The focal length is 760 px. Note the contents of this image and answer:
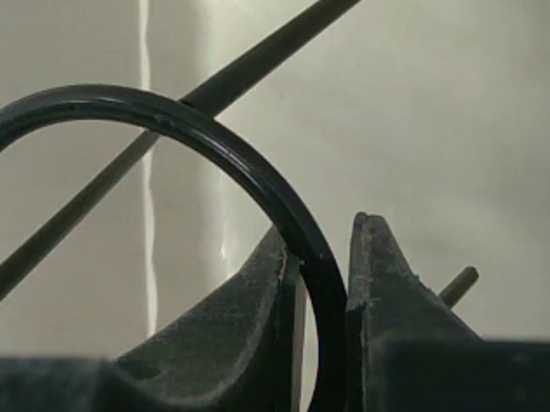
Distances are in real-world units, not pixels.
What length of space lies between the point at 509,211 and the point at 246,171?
20.5 cm

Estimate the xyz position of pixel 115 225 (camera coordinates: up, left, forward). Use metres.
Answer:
(-0.006, 0.058, 0.290)

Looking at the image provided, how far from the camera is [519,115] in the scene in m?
0.295

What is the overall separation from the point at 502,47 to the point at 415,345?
28.7 cm

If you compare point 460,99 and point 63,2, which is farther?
point 460,99

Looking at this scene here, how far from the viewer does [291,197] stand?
0.117 meters

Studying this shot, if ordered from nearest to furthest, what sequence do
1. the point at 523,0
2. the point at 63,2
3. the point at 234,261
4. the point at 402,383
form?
the point at 402,383 → the point at 63,2 → the point at 523,0 → the point at 234,261

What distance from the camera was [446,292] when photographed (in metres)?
0.302

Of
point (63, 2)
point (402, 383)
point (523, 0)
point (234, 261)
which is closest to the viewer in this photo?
point (402, 383)

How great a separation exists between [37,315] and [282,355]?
7.40 inches

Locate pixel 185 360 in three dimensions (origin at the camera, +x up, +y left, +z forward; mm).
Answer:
(-15, 9, 79)

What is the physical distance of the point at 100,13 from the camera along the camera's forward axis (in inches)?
11.51

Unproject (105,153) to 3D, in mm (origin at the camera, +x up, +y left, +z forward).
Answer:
(20, 62, 289)

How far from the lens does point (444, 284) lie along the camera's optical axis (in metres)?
0.305

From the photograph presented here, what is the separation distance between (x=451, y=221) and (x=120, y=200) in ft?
0.427

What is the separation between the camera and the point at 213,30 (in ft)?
1.139

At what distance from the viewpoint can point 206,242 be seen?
336 millimetres

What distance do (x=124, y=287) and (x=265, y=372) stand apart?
222 mm

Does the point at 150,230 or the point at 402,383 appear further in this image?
the point at 150,230

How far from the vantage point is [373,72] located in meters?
0.320

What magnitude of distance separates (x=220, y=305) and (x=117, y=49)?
223 mm

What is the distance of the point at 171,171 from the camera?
0.321 m
